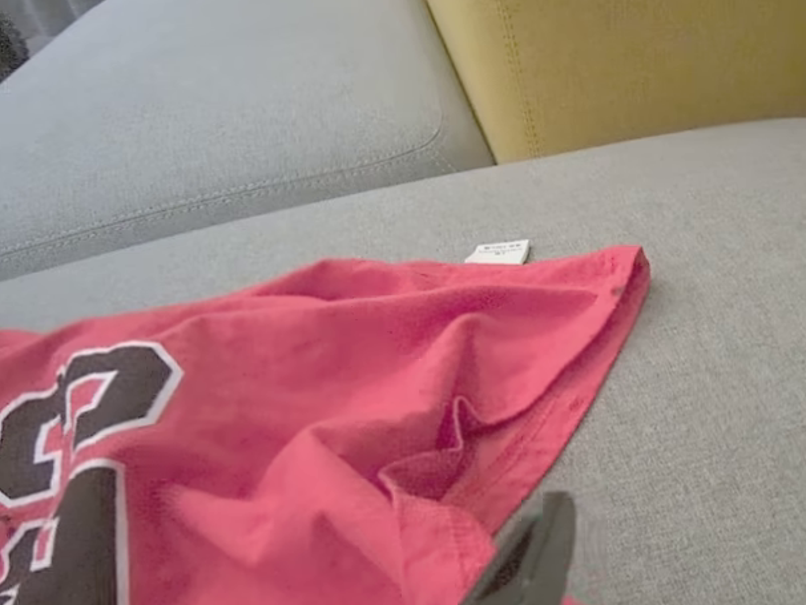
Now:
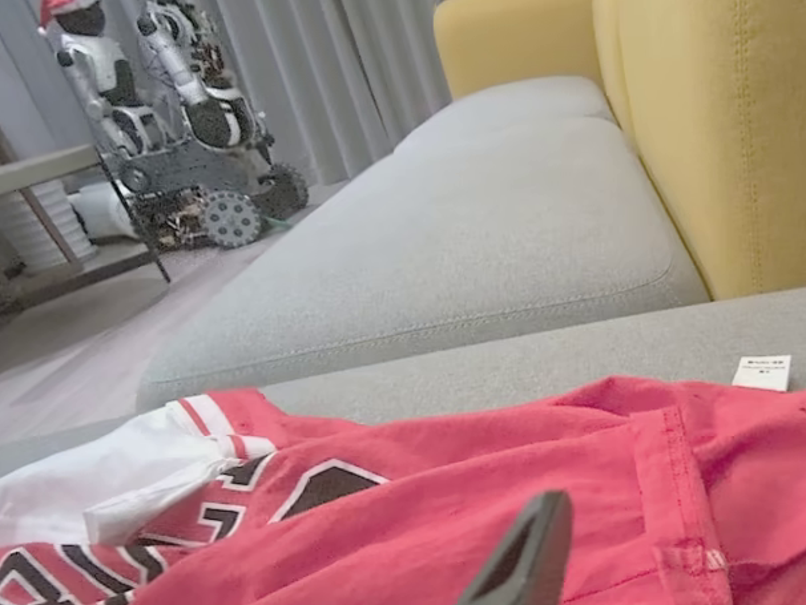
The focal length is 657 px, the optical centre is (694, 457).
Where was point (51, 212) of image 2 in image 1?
out of view
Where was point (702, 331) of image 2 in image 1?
[447, 204]
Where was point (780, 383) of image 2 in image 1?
[516, 259]
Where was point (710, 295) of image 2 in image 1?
[491, 159]
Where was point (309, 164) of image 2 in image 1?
[22, 8]
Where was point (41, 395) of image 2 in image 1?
out of view
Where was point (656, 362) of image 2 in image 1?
[391, 241]
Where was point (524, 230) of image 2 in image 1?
[266, 89]
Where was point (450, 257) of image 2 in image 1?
[175, 124]
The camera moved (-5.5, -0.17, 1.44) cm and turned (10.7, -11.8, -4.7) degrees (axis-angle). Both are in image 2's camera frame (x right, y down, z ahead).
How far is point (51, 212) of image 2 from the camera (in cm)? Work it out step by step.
Match in image 1: out of view, so can't triangulate
Depth: about 254.9 cm
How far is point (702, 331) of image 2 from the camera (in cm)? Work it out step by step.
Match in image 1: (447, 204)
Lens distortion: small
Without the rotation = (447, 204) rotated by (-10.7, 11.8, 4.7) degrees = (615, 334)
Parallax in x = 615 - 702 = -87 px
Pixels from centre = 615 - 694 = -79 px
Depth = (focal length * move right - pixels from centre * move ahead) / parallax = (657 * (-5.5) - (-79) * 1.44) / (-87) = (-3613.5 - (-113.76)) / (-87) = -3499.74 / (-87) = 40.2 cm
